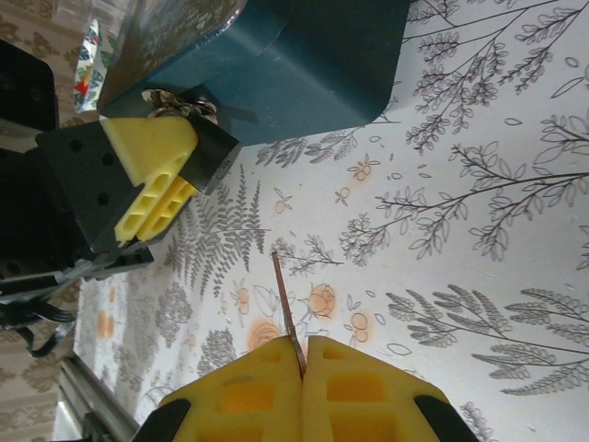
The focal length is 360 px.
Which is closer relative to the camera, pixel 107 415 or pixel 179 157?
pixel 179 157

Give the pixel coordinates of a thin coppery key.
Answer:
(283,295)

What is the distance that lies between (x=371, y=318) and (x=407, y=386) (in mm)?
101

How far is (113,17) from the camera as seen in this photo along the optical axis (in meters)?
0.516

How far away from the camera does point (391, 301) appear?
159 mm

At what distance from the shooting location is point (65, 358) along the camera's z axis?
63.1cm

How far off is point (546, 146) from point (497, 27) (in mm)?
53

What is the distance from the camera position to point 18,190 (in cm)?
16.0

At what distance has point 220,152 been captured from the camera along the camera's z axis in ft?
0.573

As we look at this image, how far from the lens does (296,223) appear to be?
0.211 m

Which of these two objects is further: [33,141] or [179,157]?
[33,141]

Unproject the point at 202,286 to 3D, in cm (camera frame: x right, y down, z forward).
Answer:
(-7.5, 5.2, 28.4)

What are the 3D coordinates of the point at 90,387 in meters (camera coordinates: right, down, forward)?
(-0.284, 0.228, 0.488)

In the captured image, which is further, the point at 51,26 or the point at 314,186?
the point at 51,26

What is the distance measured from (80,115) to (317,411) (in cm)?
76.6

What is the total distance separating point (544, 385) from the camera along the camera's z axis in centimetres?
11.4

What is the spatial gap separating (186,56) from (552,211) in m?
0.139

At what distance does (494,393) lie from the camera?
0.408 feet
